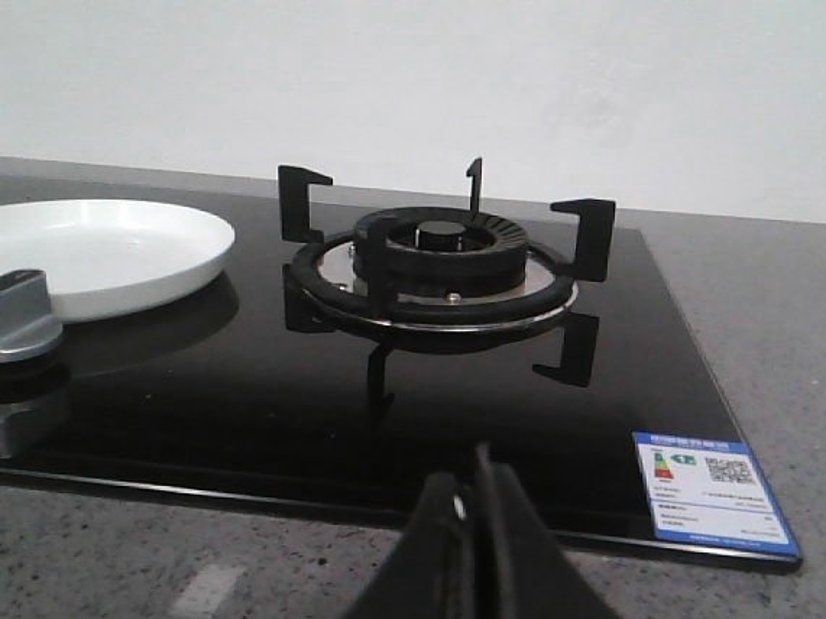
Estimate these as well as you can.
Compute the distance from the fingertips to the plate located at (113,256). I need it in meters. Return JSON. Answer: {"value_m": 0.409}
